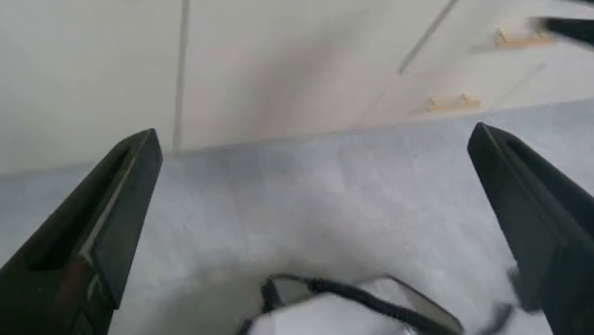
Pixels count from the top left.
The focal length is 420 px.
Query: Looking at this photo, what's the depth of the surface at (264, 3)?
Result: 52.8 centimeters
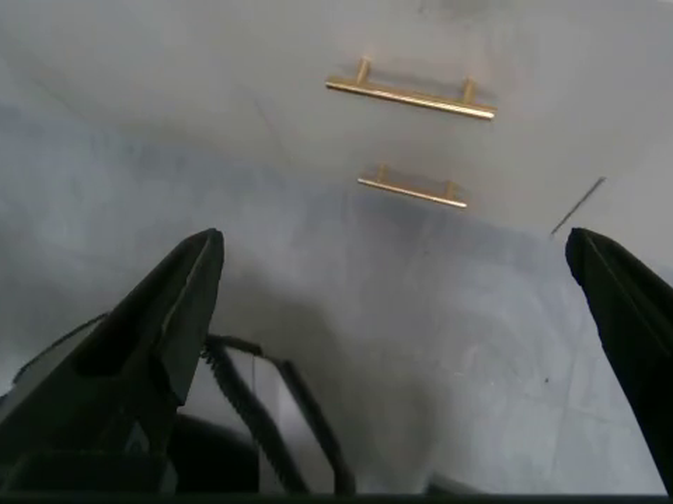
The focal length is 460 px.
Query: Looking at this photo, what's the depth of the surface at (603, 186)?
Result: 42.5 centimeters
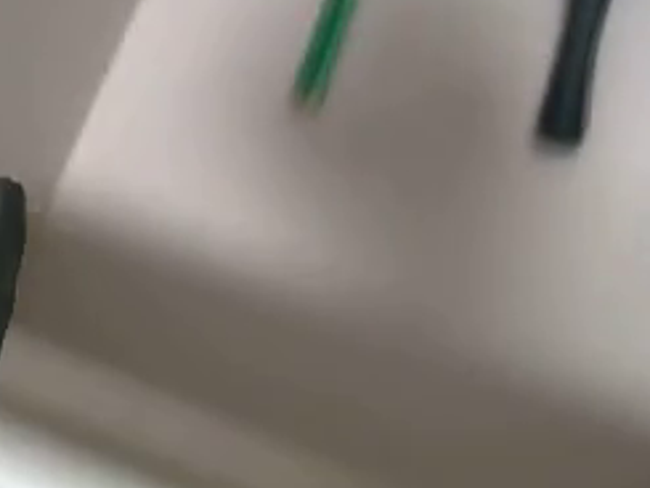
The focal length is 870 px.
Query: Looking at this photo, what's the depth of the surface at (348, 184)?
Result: 39.7 centimeters
